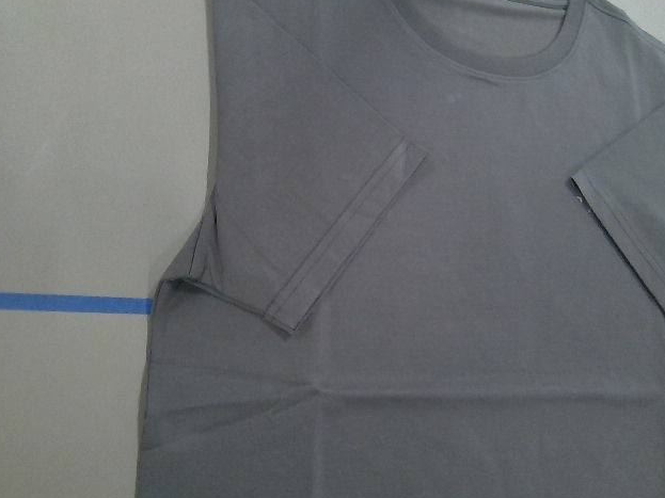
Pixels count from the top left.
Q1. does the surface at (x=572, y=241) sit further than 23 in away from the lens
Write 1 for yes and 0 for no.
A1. 0

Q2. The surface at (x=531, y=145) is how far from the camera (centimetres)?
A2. approximately 41.0 cm

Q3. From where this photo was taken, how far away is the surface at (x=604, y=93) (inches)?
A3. approximately 17.3 in

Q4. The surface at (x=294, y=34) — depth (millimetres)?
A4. approximately 377 mm

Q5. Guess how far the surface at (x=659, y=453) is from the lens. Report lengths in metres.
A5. approximately 0.379 m

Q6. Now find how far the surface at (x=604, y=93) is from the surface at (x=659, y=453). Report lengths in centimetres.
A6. approximately 30.3 cm

